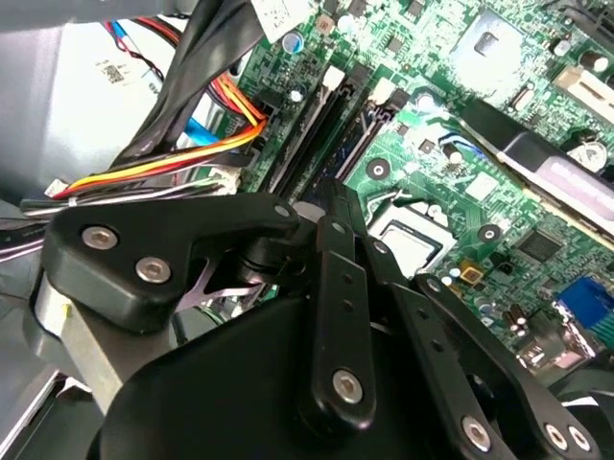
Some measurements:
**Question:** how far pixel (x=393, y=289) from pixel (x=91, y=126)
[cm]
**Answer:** 19.5 cm

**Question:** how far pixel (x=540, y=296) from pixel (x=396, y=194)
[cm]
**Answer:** 12.1 cm

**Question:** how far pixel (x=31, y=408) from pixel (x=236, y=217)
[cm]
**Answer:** 17.8 cm

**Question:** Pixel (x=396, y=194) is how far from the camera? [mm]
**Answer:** 199 mm

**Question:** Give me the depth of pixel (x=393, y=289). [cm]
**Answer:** 10.4 cm

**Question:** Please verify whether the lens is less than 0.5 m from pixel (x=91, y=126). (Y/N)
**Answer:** Y

